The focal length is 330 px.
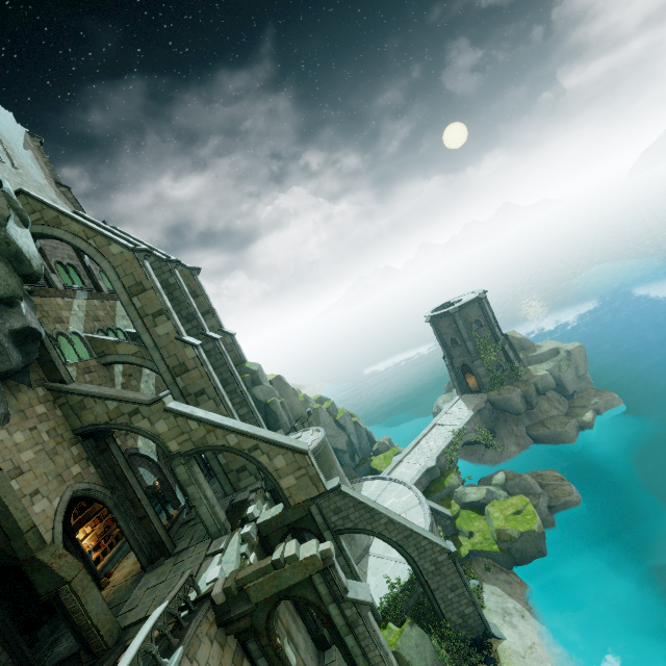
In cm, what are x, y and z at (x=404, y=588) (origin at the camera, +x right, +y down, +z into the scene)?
(395, 1415, 1844)

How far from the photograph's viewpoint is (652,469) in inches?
1206

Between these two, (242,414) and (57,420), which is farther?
(242,414)

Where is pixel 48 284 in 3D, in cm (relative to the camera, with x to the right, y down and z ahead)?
(-1652, -281, 1933)

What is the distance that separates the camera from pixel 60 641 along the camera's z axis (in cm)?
1430

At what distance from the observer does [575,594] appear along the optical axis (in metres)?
19.9

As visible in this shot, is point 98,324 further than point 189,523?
Yes

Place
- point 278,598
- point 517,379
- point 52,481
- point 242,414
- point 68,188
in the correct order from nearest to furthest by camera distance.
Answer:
point 278,598 → point 52,481 → point 242,414 → point 68,188 → point 517,379

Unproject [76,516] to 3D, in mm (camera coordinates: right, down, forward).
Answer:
(-13805, 9885, 17922)

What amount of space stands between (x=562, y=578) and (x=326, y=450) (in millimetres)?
16906

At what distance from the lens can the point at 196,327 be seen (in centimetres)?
2412

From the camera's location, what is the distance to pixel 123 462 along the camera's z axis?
16.6m

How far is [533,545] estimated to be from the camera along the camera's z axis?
2095 centimetres

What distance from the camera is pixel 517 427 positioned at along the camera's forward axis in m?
33.5

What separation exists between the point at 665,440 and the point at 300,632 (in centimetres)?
3729

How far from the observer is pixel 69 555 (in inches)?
504

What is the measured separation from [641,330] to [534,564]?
186 ft

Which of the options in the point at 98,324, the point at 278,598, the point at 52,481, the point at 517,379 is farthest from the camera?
the point at 517,379

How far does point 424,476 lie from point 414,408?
39.1 metres

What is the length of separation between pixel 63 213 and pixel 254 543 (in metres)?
20.8

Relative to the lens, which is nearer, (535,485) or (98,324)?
(98,324)

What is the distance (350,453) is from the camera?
33969mm

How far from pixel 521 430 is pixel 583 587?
14.8m
